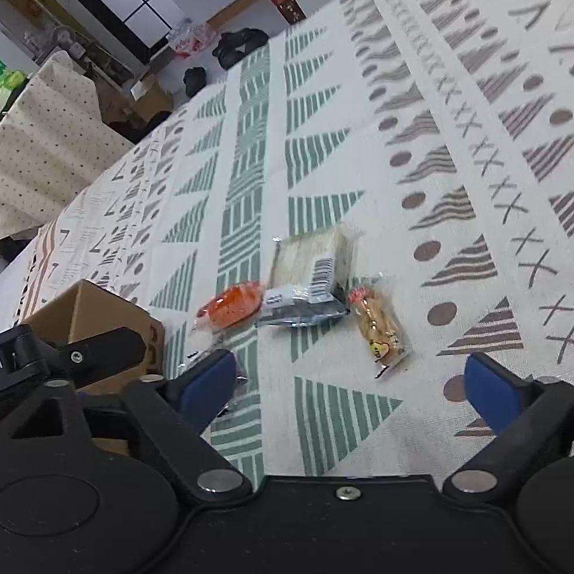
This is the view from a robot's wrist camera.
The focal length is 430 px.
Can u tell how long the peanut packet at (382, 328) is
That's around 5.1 centimeters.
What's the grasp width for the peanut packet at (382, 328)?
I'd estimate 2.1 centimeters.
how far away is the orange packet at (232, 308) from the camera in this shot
Estimated at 30.6 centimeters.
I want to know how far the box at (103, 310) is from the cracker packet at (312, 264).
They're about 17.9 centimeters apart.
